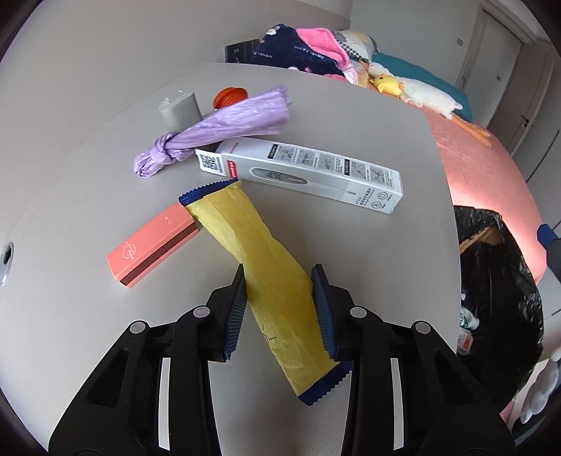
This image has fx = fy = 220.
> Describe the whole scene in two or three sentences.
A pale tabletop holds a handful of small items, including a yellow packet between two black gripper fingers, a reddish-pink box, a twisted purple wrapper, a white printed box, an orange cap and a small grey cylinder. A pile of colourful fabric and soft-looking items sits at the back. To the right of the table there is a bin-like opening lined with a black bag, next to a pinkish-orange surface.
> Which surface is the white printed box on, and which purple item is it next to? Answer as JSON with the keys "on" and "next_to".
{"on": "table", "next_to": "twisted purple wrapper"}
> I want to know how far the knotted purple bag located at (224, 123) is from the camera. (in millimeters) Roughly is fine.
137 mm
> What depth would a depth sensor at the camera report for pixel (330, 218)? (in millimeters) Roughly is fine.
157 mm
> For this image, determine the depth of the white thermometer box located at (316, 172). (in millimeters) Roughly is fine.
148 mm
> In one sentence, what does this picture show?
It shows a robot-style gripper with black fingers over a pale table scattered with small packages and wrappers.
